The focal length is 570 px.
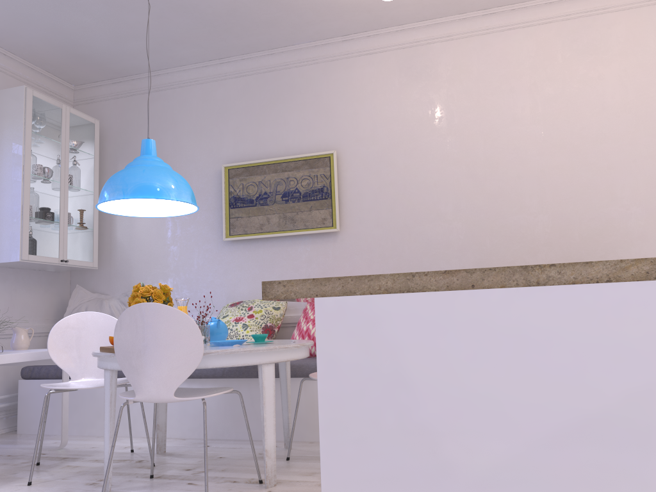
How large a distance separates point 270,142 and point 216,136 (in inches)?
19.9

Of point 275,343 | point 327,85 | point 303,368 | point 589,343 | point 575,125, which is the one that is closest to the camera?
point 589,343

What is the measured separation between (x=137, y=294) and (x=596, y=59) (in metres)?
3.40

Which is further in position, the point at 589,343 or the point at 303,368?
the point at 303,368

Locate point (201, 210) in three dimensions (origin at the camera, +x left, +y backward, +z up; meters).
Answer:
(1.05, -4.73, 0.30)

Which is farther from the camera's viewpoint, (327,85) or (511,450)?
(327,85)

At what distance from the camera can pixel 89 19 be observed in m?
4.06

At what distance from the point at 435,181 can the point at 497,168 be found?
0.45m

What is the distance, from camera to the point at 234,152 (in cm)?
470

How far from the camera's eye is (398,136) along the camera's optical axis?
14.1 ft

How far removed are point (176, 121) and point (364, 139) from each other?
1693 mm

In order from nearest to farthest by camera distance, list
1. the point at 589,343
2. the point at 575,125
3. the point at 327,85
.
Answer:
1. the point at 589,343
2. the point at 575,125
3. the point at 327,85

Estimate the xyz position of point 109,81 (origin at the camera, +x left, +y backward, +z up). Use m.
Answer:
(1.95, -5.07, 1.47)

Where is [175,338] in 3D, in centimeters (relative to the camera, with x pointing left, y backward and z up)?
(63, -236, -38)

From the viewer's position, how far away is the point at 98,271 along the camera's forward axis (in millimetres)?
4968

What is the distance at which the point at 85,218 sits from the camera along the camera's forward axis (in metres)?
4.72

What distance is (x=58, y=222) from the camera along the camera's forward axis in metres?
4.42

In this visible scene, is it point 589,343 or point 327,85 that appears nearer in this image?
point 589,343

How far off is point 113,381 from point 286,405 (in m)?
1.06

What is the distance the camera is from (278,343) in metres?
2.96

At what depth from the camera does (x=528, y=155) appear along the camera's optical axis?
4.01 m

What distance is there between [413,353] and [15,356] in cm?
278

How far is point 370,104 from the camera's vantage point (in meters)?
4.40
